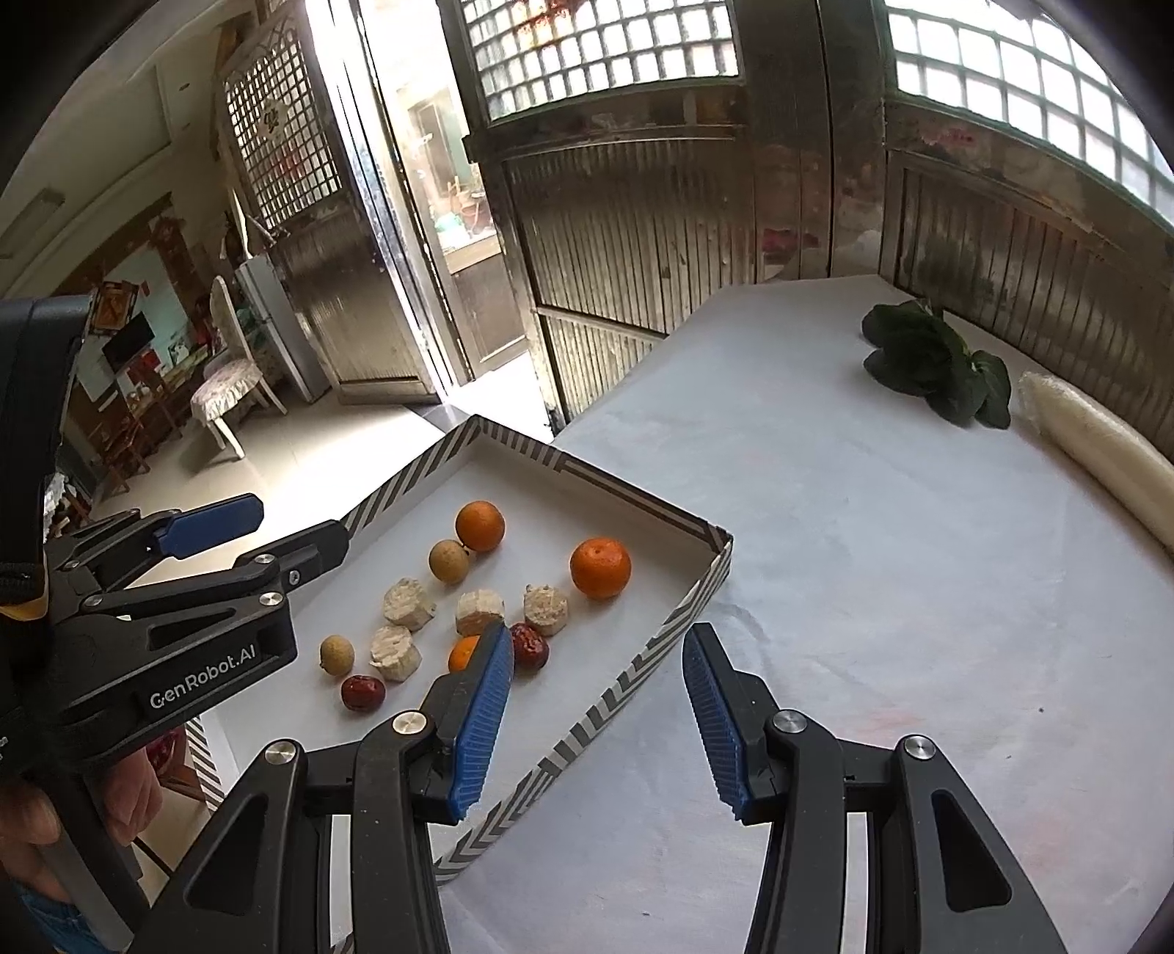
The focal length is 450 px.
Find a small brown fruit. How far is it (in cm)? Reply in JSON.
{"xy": [450, 558], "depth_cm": 26.5}
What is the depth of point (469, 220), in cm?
159.6
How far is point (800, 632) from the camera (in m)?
0.219
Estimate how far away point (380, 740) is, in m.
0.070
